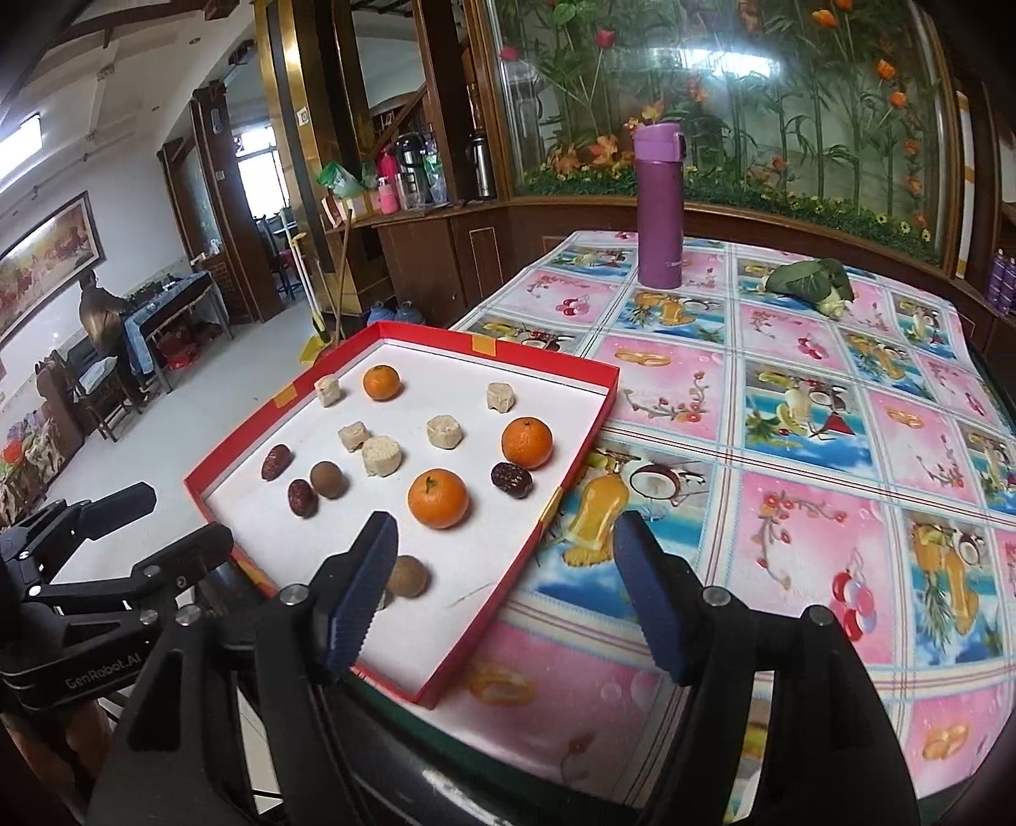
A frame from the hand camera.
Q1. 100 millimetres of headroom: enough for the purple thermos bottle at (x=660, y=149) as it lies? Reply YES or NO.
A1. NO.

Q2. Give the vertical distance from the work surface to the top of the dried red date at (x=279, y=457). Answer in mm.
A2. 27

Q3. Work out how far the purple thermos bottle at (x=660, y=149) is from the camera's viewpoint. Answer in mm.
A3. 355

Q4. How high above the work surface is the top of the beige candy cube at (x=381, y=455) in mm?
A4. 28

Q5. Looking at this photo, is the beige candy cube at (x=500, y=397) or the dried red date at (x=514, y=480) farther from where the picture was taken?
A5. beige candy cube

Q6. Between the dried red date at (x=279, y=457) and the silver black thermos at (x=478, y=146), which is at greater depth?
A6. silver black thermos

